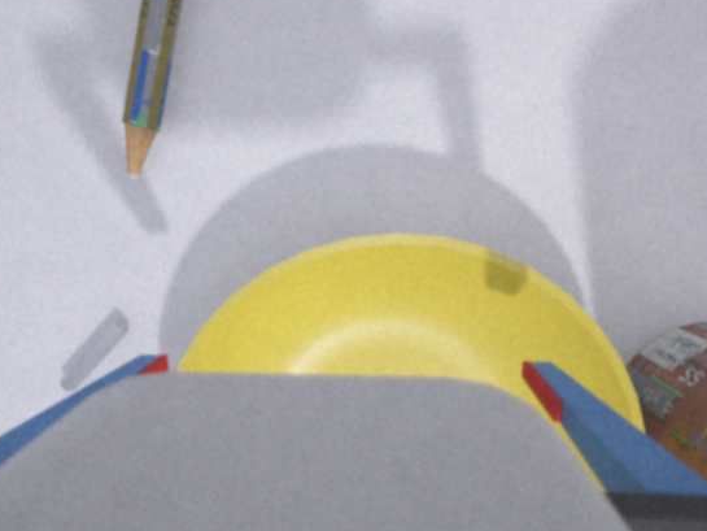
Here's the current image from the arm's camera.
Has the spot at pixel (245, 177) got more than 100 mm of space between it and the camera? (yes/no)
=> Yes
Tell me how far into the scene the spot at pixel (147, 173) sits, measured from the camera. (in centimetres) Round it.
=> 17 cm
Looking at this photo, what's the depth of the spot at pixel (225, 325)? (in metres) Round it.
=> 0.15 m
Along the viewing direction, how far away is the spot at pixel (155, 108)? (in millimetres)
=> 161 mm
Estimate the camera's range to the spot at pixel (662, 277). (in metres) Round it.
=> 0.17 m
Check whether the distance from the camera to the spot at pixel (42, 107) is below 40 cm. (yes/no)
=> Yes
